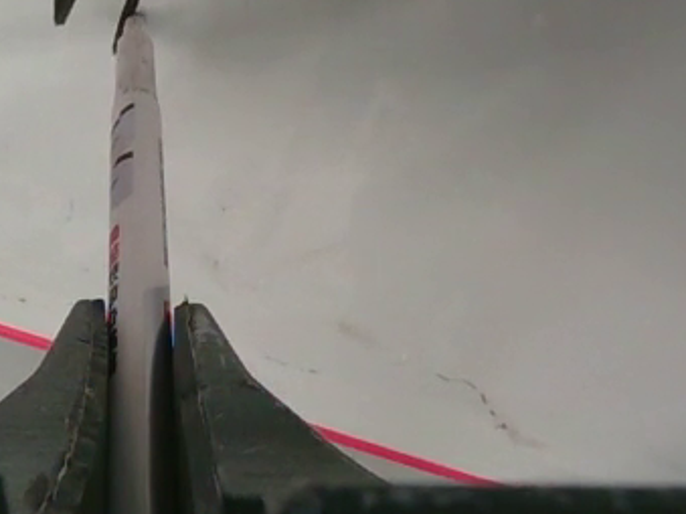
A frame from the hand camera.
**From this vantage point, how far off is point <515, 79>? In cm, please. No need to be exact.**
21 centimetres

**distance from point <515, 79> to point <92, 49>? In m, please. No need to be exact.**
0.10 metres

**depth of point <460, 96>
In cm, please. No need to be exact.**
21 centimetres

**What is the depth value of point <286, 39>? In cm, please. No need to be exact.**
19 centimetres

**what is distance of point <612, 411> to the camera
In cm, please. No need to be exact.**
31 centimetres

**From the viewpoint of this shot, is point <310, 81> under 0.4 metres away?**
Yes

